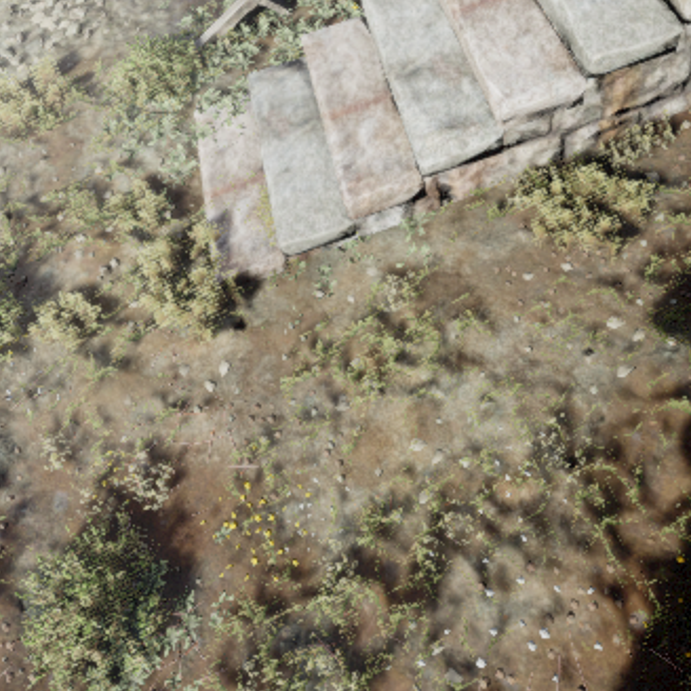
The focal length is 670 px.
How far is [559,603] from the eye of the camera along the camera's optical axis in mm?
4925

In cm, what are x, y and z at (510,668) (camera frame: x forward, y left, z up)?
(494, -111, -209)

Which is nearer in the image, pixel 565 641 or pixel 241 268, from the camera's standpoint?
pixel 565 641

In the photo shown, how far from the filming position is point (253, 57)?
7.72m

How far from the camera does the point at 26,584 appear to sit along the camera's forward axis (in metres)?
6.21

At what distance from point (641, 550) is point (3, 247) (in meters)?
6.68

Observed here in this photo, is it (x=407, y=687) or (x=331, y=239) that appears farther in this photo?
(x=331, y=239)

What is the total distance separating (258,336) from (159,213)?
1856mm

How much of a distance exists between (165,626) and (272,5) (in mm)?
6615

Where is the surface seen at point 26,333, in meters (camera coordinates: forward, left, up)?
(6.82, 3.17, 0.17)

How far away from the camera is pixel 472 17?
5706 millimetres

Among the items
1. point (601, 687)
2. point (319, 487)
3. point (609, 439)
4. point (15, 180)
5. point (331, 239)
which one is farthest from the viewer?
point (15, 180)

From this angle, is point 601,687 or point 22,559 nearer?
point 601,687

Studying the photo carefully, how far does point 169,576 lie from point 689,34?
240 inches

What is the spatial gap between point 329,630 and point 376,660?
0.41m

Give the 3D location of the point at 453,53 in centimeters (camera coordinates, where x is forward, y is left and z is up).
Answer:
(593, -102, 275)

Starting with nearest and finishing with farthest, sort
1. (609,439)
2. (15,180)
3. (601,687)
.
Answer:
(601,687) → (609,439) → (15,180)

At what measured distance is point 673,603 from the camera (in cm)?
465

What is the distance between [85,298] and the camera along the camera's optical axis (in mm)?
6929

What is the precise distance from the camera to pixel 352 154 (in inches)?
240

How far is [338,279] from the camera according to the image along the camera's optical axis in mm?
6378

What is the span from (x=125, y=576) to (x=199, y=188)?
12.3 feet

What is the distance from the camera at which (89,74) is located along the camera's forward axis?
8.26 m
